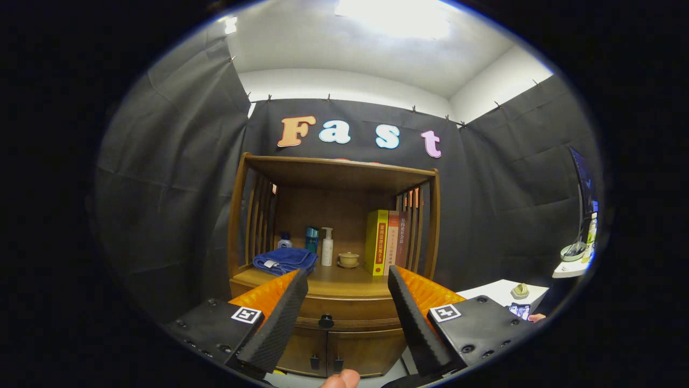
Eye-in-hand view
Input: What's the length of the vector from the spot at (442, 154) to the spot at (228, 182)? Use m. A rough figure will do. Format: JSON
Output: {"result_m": 1.77}
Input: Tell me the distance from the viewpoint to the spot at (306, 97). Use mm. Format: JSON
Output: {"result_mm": 1634}
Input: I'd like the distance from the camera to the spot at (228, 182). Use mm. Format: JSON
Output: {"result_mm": 1038}
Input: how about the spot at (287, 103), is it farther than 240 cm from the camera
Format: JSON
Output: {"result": false}
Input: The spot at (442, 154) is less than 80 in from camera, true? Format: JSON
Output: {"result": true}
